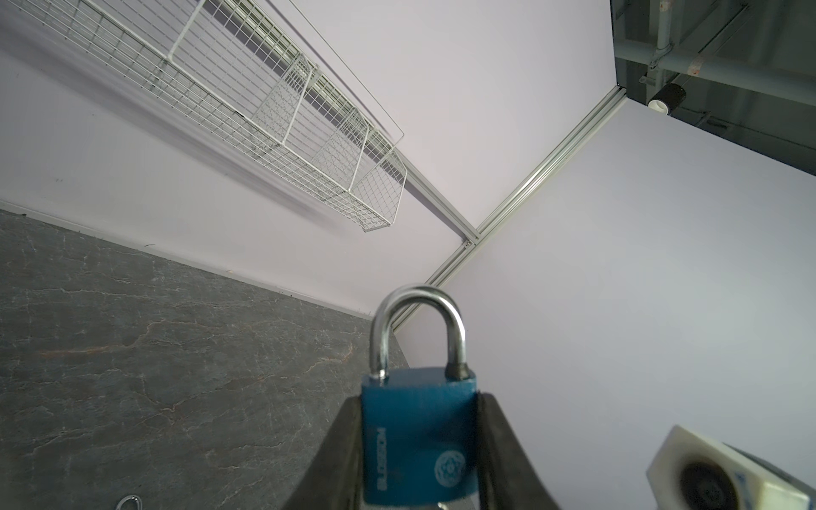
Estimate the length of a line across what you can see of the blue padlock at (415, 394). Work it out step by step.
Real size ≈ 3.6 cm
Endpoints: (361, 395), (476, 394)
Size in pixels = √((476 − 361)² + (395 − 394)²) = 115 px
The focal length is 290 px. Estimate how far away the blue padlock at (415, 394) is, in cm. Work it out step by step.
Depth = focal length × real size / size in pixels = 290 × 3.6 / 115 = 9.1 cm
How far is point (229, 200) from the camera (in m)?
0.523
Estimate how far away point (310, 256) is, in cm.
67.4
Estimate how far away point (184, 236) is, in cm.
51.5
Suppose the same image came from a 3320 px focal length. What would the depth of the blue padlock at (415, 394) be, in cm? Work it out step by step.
Depth = focal length × real size / size in pixels = 3320 × 3.6 / 115 = 103.9 cm
